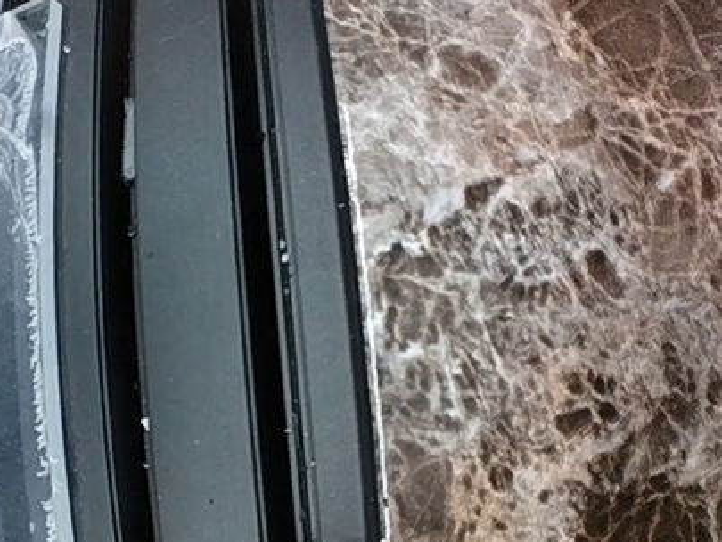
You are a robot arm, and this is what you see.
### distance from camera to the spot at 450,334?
Its depth is about 9.3 cm.

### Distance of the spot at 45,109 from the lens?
About 11.5 cm from the camera.

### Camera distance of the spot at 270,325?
Estimated at 10.0 cm.

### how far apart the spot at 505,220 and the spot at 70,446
Estimated: 8.8 cm.

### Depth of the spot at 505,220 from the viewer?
Looks like 9.4 cm.

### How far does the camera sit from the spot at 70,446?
10.3 cm from the camera.

